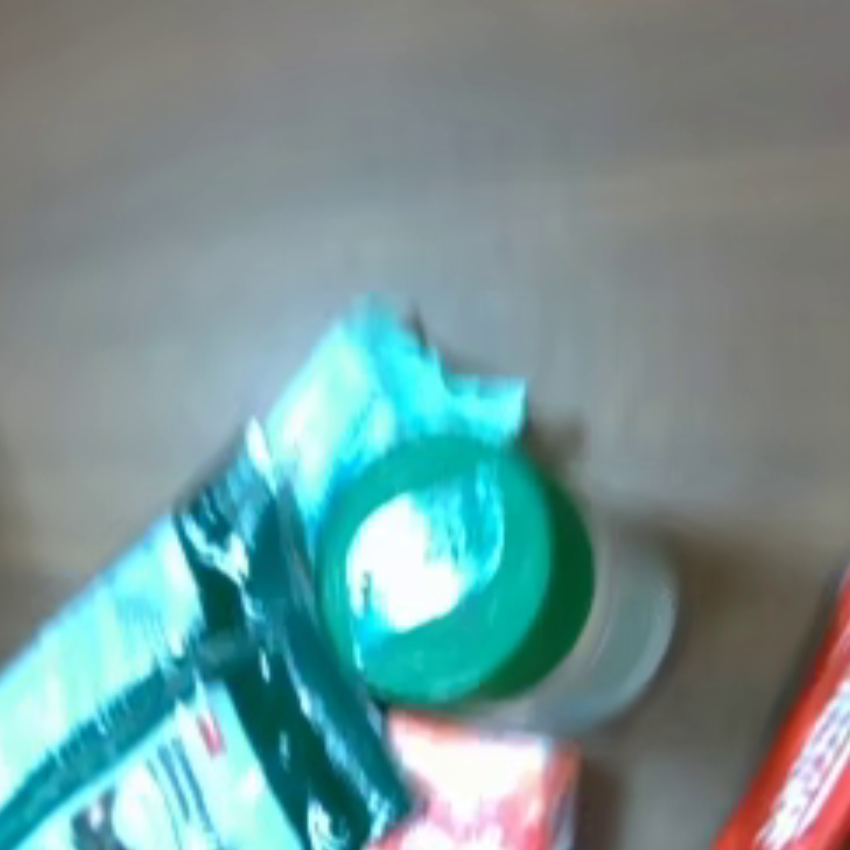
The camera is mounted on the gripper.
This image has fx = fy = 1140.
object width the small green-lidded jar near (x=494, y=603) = 62 mm
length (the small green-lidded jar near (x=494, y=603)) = 96 mm
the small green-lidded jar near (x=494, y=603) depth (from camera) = 251 mm
